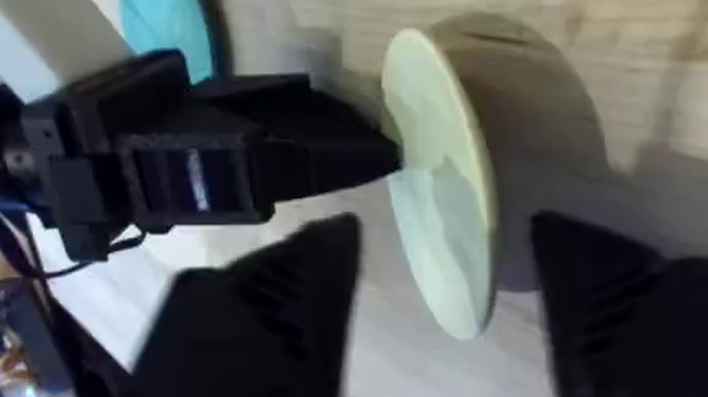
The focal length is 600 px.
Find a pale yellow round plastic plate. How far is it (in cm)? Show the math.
Location: (442, 191)
Opposite edges: (424, 34), (458, 336)
Apparent size = sqrt((458 - 424)**2 + (336 - 34)**2) = 304 px
Physical size ~ 10.8 cm
Depth = focal length * physical size / apparent size = 600 * 10.8 / 304 = 21.3 cm
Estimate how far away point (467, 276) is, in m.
0.20
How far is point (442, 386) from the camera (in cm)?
30.5
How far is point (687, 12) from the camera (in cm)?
17.1
